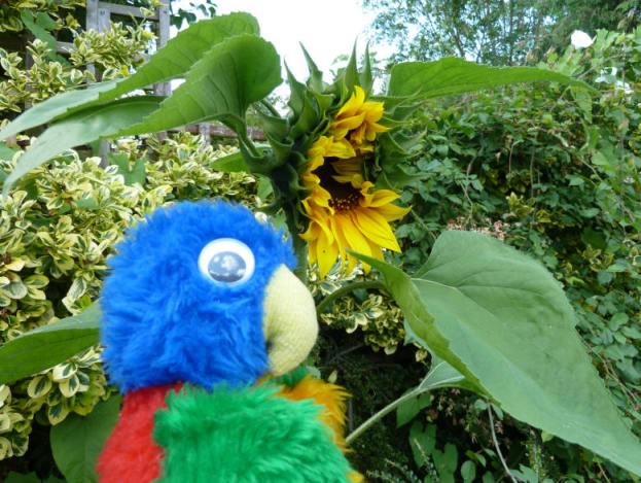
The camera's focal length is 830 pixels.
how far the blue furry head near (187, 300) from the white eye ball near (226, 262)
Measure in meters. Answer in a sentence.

The distance of the blue furry head near (187, 300) from the white eye ball near (226, 262) is about 0.025 m.

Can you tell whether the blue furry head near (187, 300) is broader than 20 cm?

No.

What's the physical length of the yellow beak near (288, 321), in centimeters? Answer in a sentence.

The object referred to as the yellow beak near (288, 321) is roughly 4.8 cm long.

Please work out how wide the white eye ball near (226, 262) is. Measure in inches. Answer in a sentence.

The white eye ball near (226, 262) has a width of 1.0 in.

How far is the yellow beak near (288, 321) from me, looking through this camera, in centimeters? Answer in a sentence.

Along the camera's viewing axis, the yellow beak near (288, 321) is 38.1 cm out.

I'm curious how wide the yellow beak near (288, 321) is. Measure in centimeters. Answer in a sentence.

To grasp the yellow beak near (288, 321), the gripper must open about 2.5 cm.

